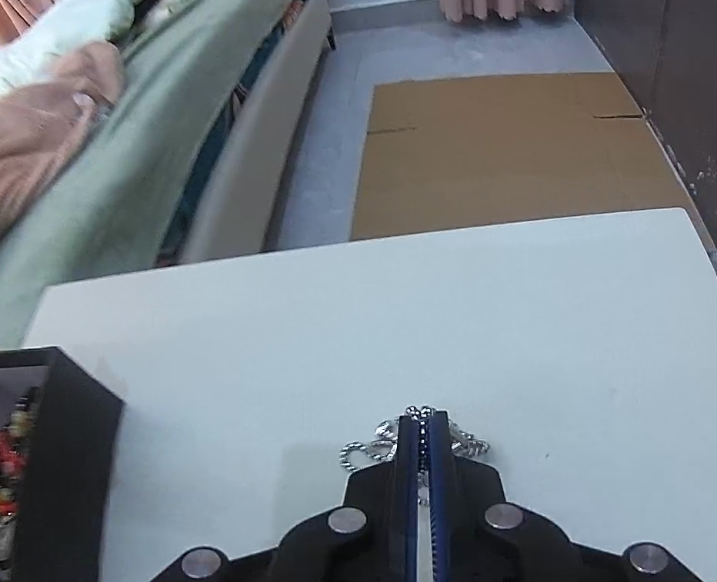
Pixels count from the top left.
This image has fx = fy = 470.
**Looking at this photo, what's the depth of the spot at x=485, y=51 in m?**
~1.280 meters

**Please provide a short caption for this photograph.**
Robotic gripper working at a bedroom table

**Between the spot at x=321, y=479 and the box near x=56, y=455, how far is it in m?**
~0.126 meters

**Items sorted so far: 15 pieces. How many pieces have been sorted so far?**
15 pieces

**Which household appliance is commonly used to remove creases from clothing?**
An iron

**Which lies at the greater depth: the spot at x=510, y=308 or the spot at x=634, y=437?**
The spot at x=510, y=308

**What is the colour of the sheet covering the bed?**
The sheet covering the bed is pale green.

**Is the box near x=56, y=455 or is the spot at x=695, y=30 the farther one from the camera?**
The spot at x=695, y=30

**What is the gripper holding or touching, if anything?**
A silver-coloured chain-like item

